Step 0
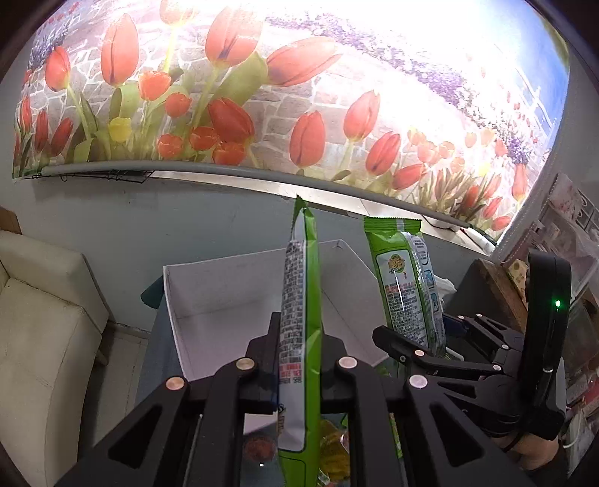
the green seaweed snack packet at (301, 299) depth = 0.089 meters
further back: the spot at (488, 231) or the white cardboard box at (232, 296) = the spot at (488, 231)
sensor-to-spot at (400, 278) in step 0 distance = 0.166 meters
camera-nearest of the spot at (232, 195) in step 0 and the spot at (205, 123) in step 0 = the spot at (205, 123) in step 0
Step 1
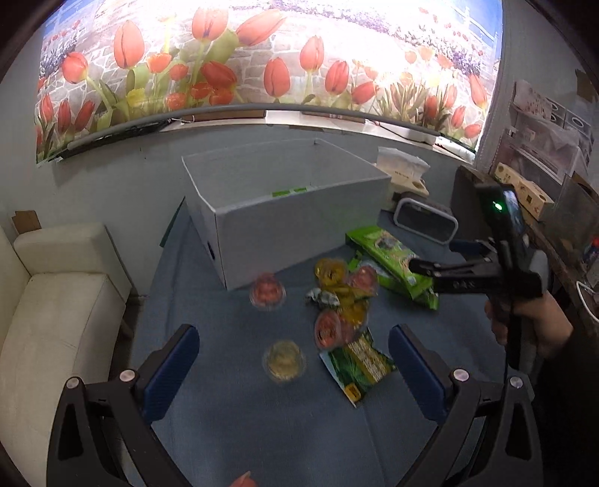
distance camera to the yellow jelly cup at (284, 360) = 0.211 meters
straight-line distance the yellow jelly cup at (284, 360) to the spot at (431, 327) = 0.215 meters
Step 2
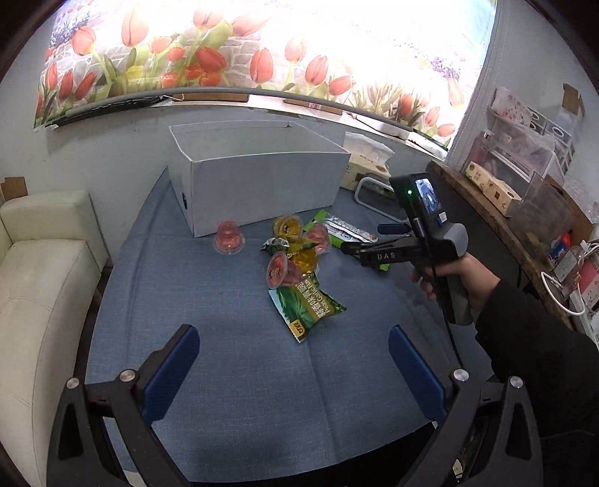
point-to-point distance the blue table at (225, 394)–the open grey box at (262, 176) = 0.276 meters
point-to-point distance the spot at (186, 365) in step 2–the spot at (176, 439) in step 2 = 0.135 meters
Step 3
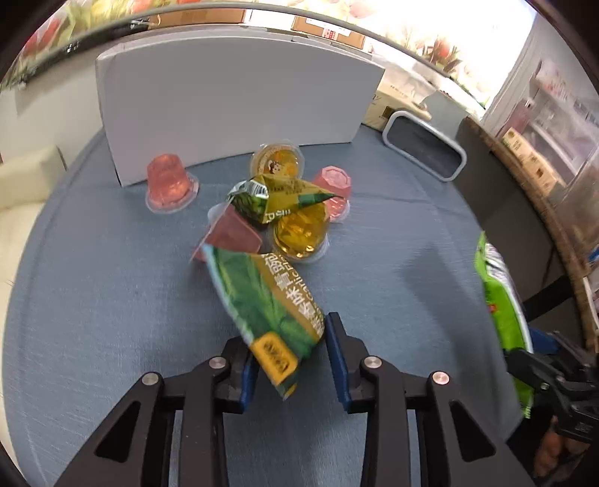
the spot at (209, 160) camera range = 0.192 meters
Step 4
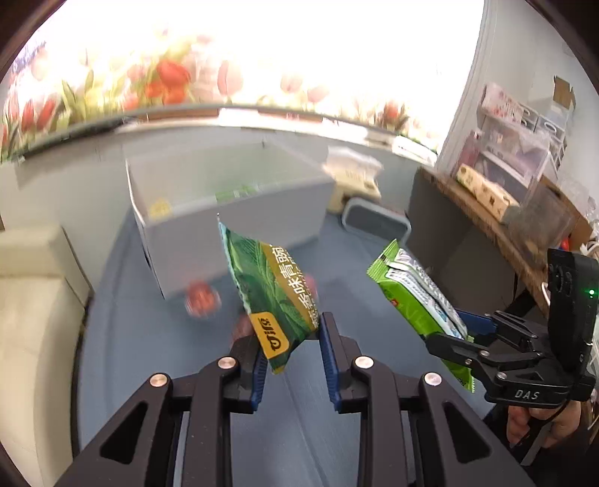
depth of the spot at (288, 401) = 0.208 meters
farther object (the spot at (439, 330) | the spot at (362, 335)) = the spot at (362, 335)
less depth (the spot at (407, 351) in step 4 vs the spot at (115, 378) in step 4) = the spot at (115, 378) in step 4
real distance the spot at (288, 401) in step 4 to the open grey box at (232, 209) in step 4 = 0.218 meters
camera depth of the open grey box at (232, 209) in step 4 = 0.249 meters
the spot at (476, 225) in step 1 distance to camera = 0.821 meters
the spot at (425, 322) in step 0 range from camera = 0.160 meters
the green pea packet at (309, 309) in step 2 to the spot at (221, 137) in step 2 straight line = 0.387 meters
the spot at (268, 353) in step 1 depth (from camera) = 0.237 meters
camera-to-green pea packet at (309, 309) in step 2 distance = 0.253 meters
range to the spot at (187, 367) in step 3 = 0.106 meters
